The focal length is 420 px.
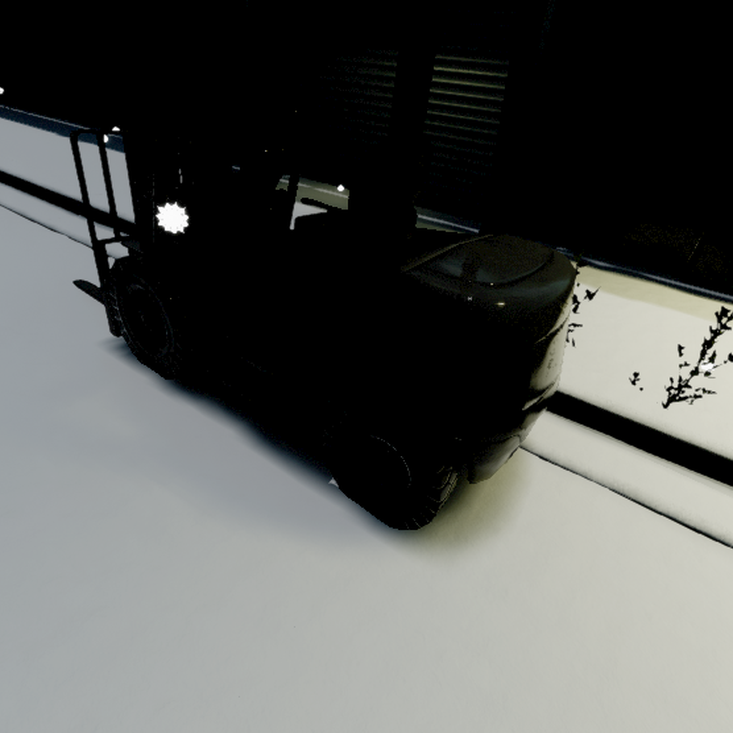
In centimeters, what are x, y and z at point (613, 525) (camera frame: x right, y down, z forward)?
(122, 78, 209)

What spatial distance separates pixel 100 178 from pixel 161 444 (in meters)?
5.45

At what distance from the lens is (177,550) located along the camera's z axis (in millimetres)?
1697

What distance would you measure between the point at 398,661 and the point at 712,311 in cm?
472

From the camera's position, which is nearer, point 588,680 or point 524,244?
point 588,680

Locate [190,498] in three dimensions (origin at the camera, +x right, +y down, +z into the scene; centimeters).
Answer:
(-79, 59, 190)

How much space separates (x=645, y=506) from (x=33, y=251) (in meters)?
5.36

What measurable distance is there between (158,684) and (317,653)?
495 mm

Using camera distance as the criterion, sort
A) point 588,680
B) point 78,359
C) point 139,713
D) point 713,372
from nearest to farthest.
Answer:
1. point 139,713
2. point 588,680
3. point 78,359
4. point 713,372

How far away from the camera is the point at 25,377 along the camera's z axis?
2457mm

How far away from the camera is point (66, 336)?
2870 mm

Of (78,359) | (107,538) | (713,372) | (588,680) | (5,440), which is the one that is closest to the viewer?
(588,680)

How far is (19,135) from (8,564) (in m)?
9.93

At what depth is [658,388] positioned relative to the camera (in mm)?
2781

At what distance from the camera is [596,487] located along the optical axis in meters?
2.30

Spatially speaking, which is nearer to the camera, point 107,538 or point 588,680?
point 588,680

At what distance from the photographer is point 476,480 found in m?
1.81

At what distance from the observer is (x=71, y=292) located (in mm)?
3440

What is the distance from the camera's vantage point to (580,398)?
2590 mm

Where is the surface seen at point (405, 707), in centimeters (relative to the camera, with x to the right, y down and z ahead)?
(12, 109, 136)

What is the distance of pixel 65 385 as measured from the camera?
243 cm

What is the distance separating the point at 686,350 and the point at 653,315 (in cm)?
74

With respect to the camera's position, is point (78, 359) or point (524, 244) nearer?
point (524, 244)
